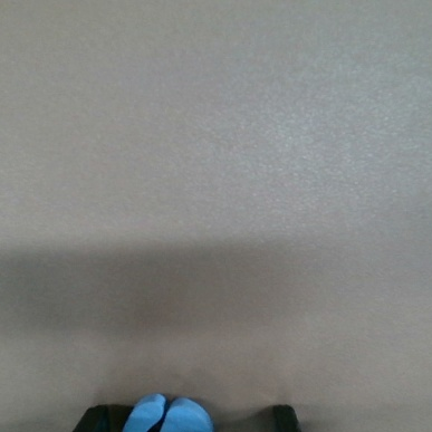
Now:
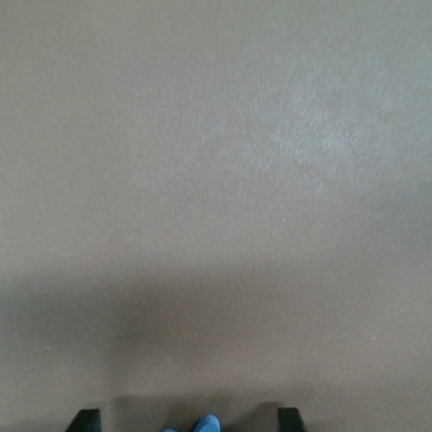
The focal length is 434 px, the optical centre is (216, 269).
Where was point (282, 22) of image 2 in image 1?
[90, 182]
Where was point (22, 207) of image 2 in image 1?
out of view
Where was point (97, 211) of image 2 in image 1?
out of view
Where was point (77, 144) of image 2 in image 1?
out of view
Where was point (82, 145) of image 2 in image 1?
out of view
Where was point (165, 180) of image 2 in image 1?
out of view
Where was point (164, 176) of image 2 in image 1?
out of view
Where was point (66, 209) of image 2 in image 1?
out of view
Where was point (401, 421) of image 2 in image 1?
out of view
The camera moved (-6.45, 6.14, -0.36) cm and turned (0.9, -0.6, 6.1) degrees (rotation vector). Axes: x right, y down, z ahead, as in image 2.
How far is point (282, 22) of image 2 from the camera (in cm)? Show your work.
Match in image 1: (90, 182)
Lens distortion: small
Corrected for the turn = (90, 182) rotated by (-0.9, 0.6, -6.1) degrees = (87, 203)
Parallax in x = 87 - 282 = -195 px
Pixels from centre = 87 - 216 = -129 px
Depth = (focal length * move right - pixels from centre * move ahead) / parallax = (434 * (-6.45) - (-129) * (-0.36)) / (-195) = (-2799.3 - 46.44) / (-195) = -2845.74 / (-195) = 14.6 cm
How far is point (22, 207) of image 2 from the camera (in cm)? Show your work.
Match in image 1: out of view, so can't triangulate
Depth: about 15.2 cm
